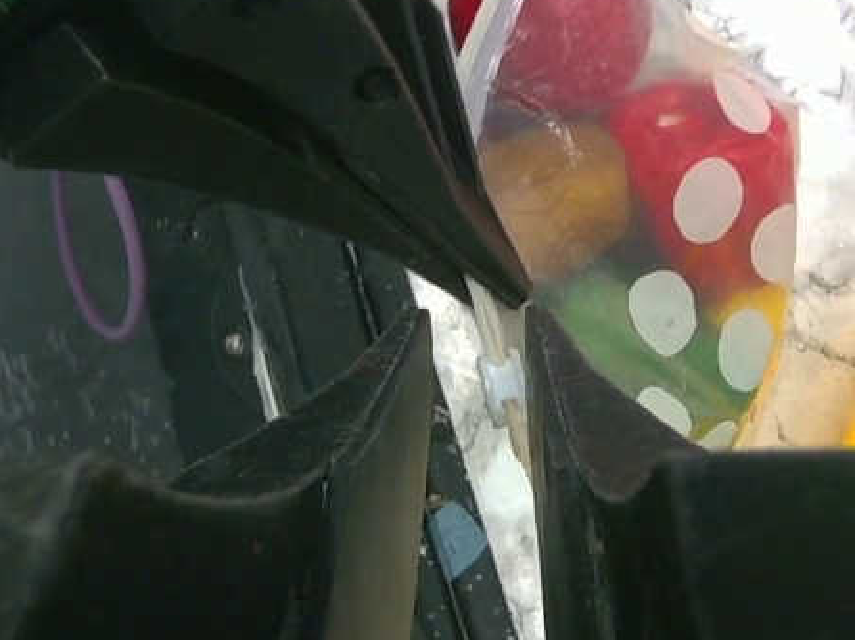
what's the side-to-side gap from the fingers to the bag at pixel [637, 154]
A. left 4.8 cm
B. right 4.8 cm
Answer: B
Looking down the gripper's axis, how far ahead of the tips is the bag at pixel [637, 154]?
A. 14.7 cm
B. 42.1 cm
C. 24.9 cm
D. 8.7 cm
Answer: D
